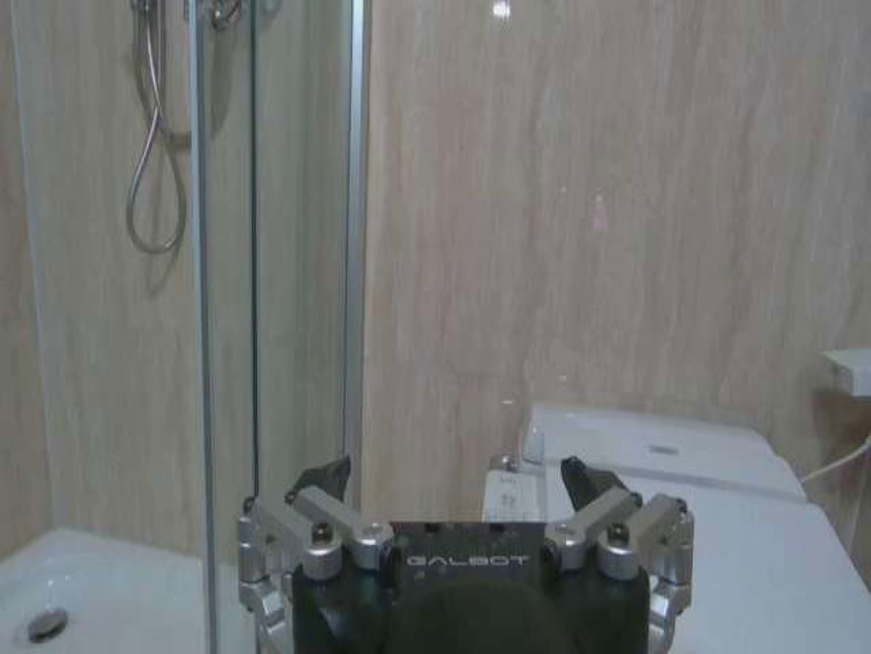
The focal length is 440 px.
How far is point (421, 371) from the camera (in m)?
0.956
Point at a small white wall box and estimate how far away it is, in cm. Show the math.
Location: (851, 364)
Edge pixels: (847, 350), (847, 393)
Apparent size = 393 - 350 = 43 px
Real size ≈ 7.5 cm
Distance = focal length · real size / apparent size = 440 · 7.5 / 43 = 76.7 cm
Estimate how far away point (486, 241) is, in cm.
91.8
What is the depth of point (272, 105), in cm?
61.7
